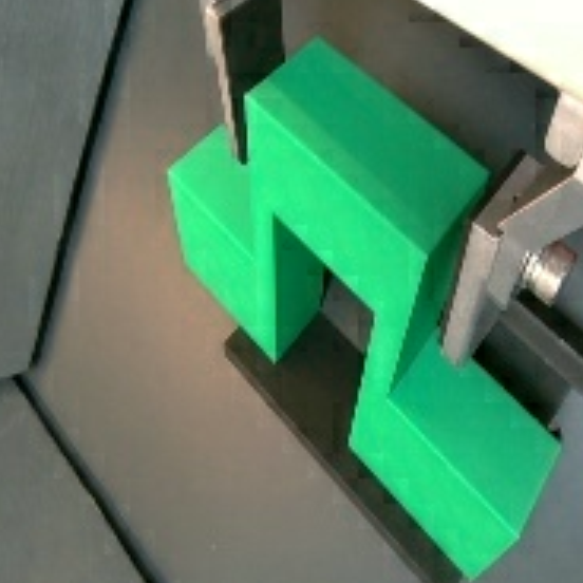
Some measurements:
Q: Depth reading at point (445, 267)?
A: 13.5 centimetres
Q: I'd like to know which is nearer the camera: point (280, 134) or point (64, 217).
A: Point (280, 134)
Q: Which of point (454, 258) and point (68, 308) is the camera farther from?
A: Point (68, 308)
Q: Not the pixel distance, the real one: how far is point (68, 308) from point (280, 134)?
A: 24.9 centimetres
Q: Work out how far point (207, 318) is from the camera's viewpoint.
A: 27.3 centimetres
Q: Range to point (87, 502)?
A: 32.3 centimetres
